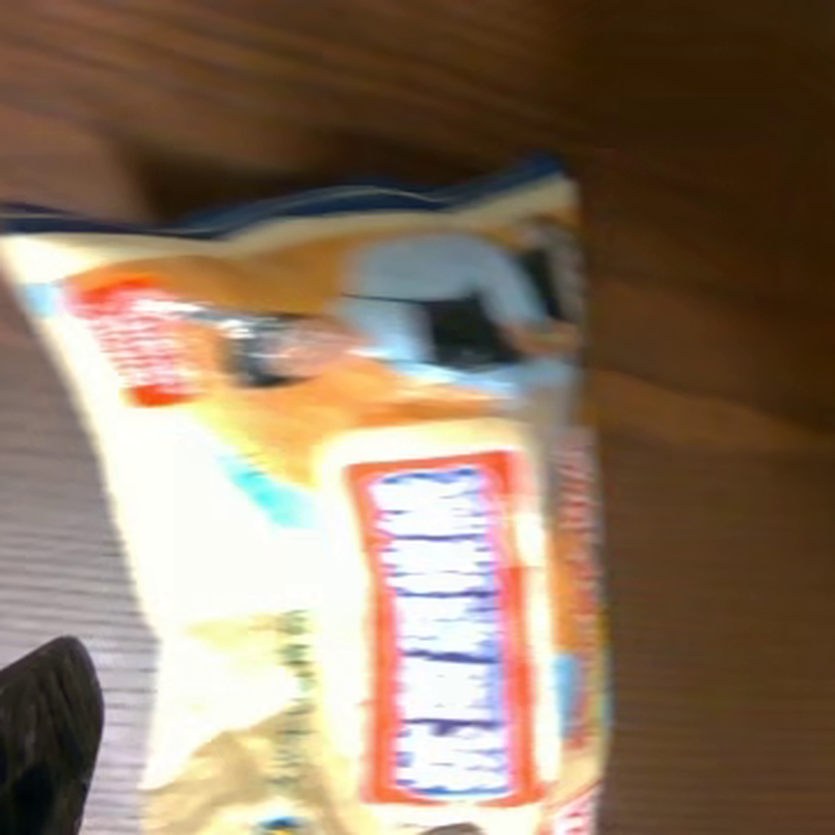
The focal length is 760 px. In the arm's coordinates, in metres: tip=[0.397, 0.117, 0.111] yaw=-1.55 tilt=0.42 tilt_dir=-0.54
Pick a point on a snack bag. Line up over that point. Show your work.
Snack bag: at (314, 344)
Where the gripper would land: (383, 541)
Error right in the image ≈ -0.015 m
Error up in the image ≈ 0.045 m
Image right, in the arm's axes = (cos(yaw), sin(yaw)) = (cos(-1.55), sin(-1.55)) = (0.021, -1.000)
Image up, in the arm's axes = (-sin(yaw), cos(yaw)) = (1.000, 0.021)
Move = error right × image right + error up × image up = -0.015 × (0.021, -1.000) + 0.045 × (1.000, 0.021) = (0.045, 0.016) m
Goal = tip + move = (0.397, 0.117) + (0.045, 0.016) = (0.442, 0.133) m
Distance to move = √(0.045² + 0.016²) = 0.048 m
Lined up before the move (within 0.02 m)? 0.048 ≥ 0.02, so no
